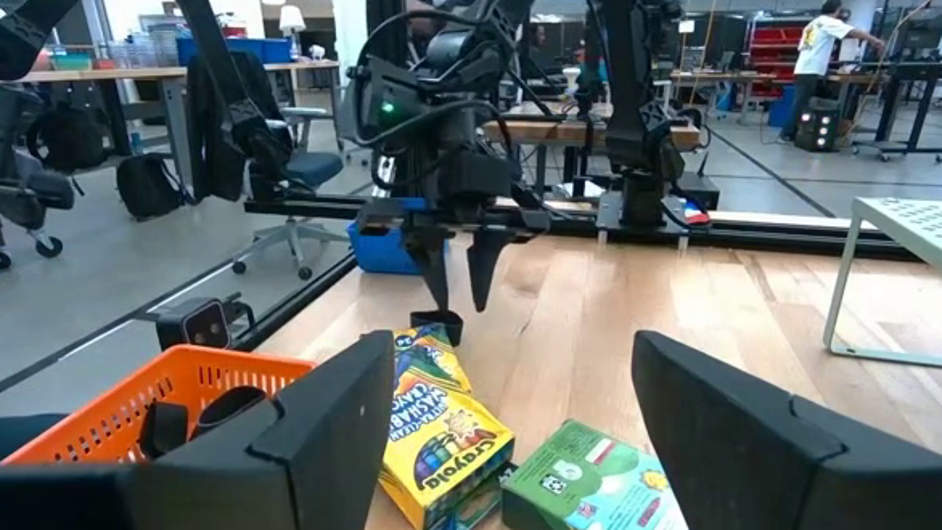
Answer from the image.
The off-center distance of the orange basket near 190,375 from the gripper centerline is 190 mm left.
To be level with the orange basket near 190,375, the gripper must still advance 188 mm.
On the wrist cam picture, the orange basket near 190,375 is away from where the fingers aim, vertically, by 125 mm down.
